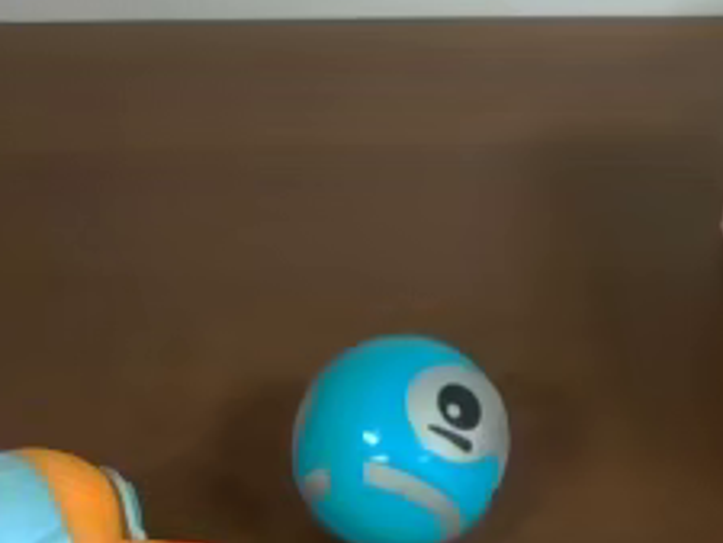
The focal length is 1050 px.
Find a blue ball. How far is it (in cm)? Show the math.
Pixel: (400, 422)
Endpoints: (294, 446), (509, 446)
Size in the image = 509 − 294 = 215 px
Actual size ≈ 5.6 cm
Distance = focal length × actual size ÷ size in the image = 1050 × 5.6 ÷ 215 = 27.3 cm
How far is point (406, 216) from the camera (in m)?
0.439
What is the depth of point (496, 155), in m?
0.485
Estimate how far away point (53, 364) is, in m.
0.357
